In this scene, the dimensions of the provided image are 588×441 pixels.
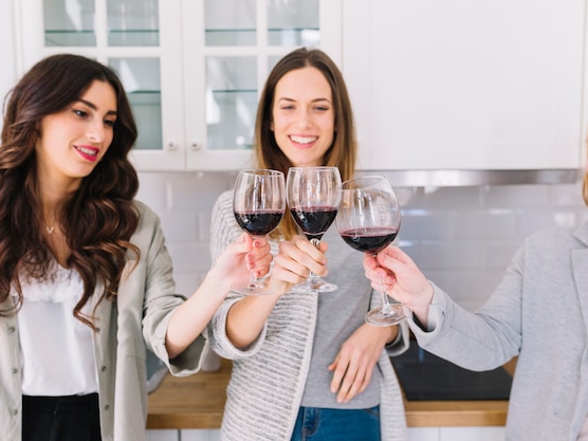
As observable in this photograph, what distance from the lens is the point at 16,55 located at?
1585 millimetres

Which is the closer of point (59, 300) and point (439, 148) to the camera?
point (59, 300)

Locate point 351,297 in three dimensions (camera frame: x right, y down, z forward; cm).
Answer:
(14, 19, 135)

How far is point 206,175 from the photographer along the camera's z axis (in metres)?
2.02

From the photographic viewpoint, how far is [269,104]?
1429 millimetres

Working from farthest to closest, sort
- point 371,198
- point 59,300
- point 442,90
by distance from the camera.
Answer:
point 442,90 → point 59,300 → point 371,198

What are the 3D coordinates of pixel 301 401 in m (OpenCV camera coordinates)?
(0.02, 0.41, 1.29)

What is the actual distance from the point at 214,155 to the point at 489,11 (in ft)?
2.87

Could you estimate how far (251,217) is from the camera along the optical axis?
3.19 ft

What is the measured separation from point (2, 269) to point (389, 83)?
1086mm

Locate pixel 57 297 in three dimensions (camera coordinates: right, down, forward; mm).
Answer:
(-523, 171, 1257)

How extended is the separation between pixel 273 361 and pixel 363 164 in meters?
0.62

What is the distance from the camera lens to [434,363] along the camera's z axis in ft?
5.91

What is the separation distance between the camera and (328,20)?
61.7 inches

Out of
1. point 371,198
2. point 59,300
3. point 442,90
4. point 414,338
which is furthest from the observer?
point 414,338

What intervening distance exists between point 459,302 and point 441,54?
36.7 inches

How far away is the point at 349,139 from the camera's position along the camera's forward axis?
141 cm

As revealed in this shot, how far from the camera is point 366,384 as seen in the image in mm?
1299

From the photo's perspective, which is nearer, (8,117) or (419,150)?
(8,117)

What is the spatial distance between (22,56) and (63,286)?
73 cm

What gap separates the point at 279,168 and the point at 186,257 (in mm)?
738

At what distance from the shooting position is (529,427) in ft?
4.03

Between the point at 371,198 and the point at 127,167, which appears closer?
the point at 371,198
